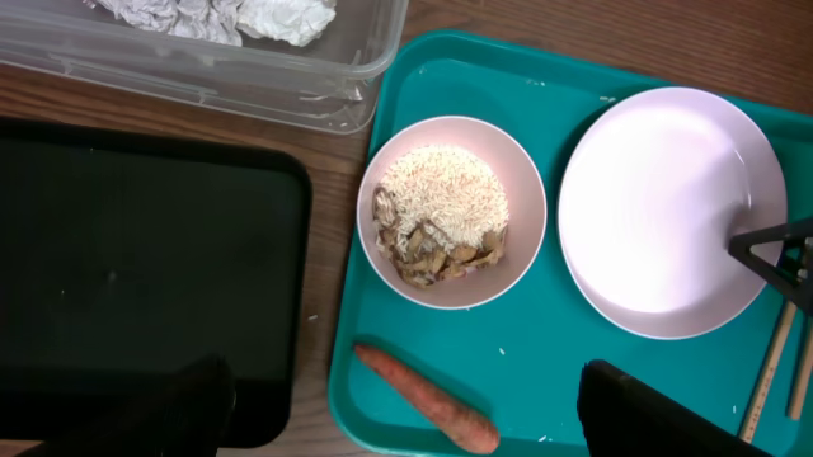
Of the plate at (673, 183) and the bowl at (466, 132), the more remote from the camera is the plate.
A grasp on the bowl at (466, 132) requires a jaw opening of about 120 millimetres.
